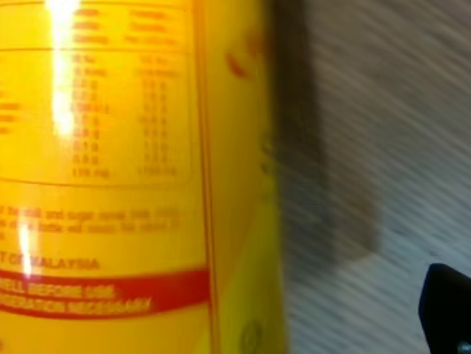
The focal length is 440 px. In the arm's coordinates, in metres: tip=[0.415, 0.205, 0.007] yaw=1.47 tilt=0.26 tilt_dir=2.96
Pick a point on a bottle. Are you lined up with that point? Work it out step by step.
Bottle: at (113, 274)
Spot straight below the gripper: (206, 245)
Gap right in the image ~ -0.011 m
Gap up in the image ~ 0.023 m (measured in the arm's xy plane; from this camera angle, the point appears below the landing spot)
Image right, in the arm's axes = (cos(yaw), sin(yaw)) = (cos(1.47), sin(1.47)) = (0.101, 0.995)
Image up, in the arm's axes = (-sin(yaw), cos(yaw)) = (-0.995, 0.101)
Move = gap right * image right + gap up * image up = -0.011 * (0.101, 0.995) + 0.023 * (-0.995, 0.101) = (-0.024, -0.009) m
New position = tip + move = (0.415, 0.205) + (-0.024, -0.009) = (0.391, 0.196) m
Distance to move = sqrt((-0.024)**2 + (-0.009)**2) = 0.026 m
Lined up (within 0.02 m)? 0.026 >= 0.02, so no
